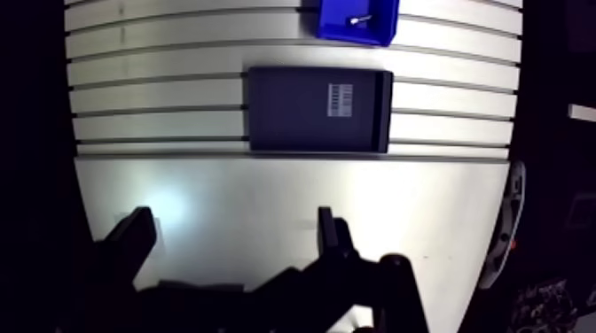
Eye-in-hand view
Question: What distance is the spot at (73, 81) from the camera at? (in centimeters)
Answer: 48.8 cm.

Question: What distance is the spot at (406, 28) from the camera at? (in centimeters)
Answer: 46.5 cm.

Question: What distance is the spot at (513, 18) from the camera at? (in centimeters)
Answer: 44.5 cm.

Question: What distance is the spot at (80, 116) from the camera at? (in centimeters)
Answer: 51.6 cm.

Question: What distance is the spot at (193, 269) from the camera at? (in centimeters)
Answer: 60.5 cm.

